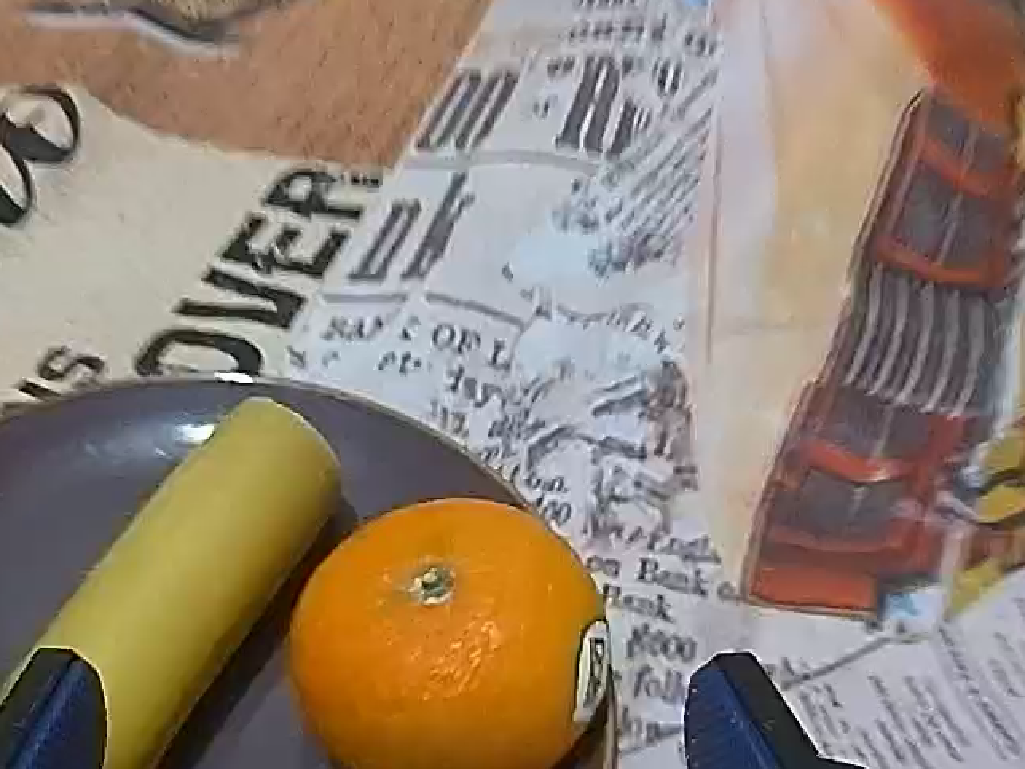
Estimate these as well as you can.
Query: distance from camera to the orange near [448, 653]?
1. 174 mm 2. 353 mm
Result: 1. 174 mm
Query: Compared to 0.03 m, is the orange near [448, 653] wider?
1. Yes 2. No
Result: 1. Yes
